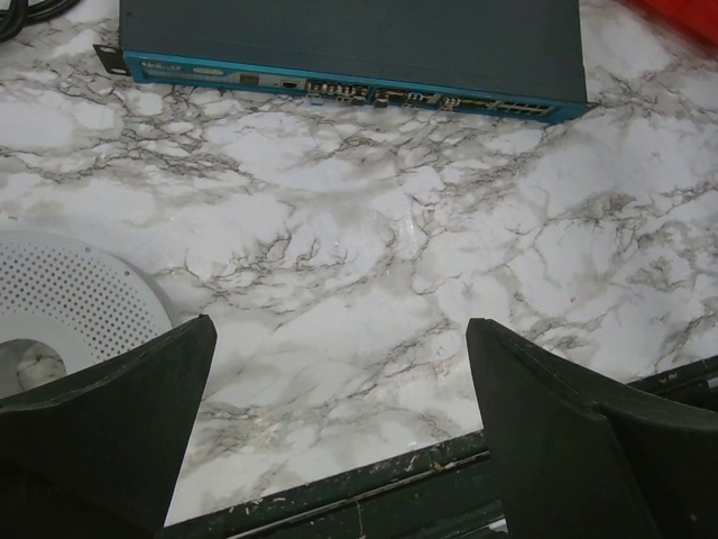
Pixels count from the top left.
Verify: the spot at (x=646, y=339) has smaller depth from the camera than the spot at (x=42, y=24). no
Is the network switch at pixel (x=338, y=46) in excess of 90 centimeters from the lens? no
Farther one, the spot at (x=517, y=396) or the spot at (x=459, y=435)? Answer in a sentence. Checking the spot at (x=517, y=396) against the spot at (x=459, y=435), the farther from the camera turns out to be the spot at (x=459, y=435).
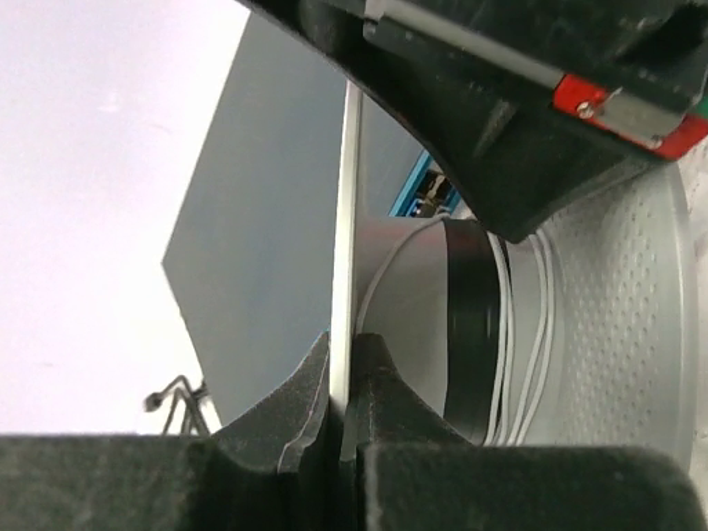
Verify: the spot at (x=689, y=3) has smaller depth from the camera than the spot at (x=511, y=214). yes
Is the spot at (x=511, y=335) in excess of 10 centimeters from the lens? yes
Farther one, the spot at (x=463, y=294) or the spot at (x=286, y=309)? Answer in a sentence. Checking the spot at (x=463, y=294) against the spot at (x=286, y=309), the farther from the camera turns out to be the spot at (x=286, y=309).
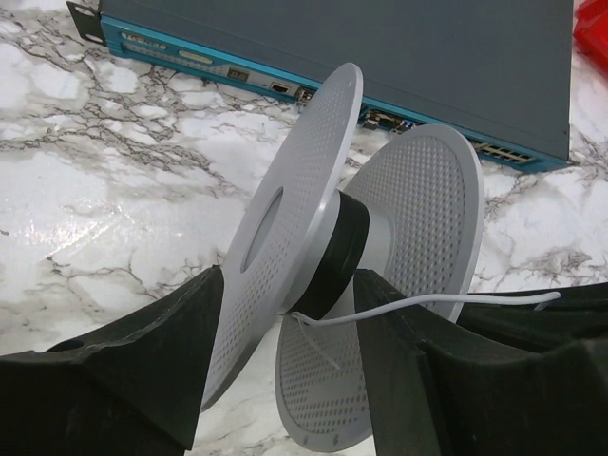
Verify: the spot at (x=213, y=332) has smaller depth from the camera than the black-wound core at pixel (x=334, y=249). yes
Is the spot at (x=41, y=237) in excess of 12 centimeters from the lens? yes
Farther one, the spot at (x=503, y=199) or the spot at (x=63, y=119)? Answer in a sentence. Checking the spot at (x=503, y=199) against the spot at (x=63, y=119), the farther from the camera turns out to be the spot at (x=503, y=199).
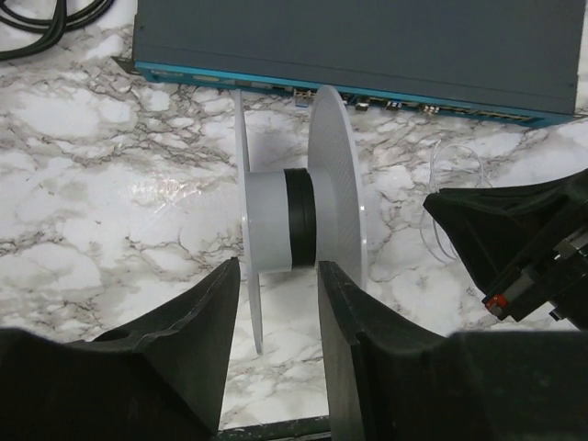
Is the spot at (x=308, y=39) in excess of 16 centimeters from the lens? yes
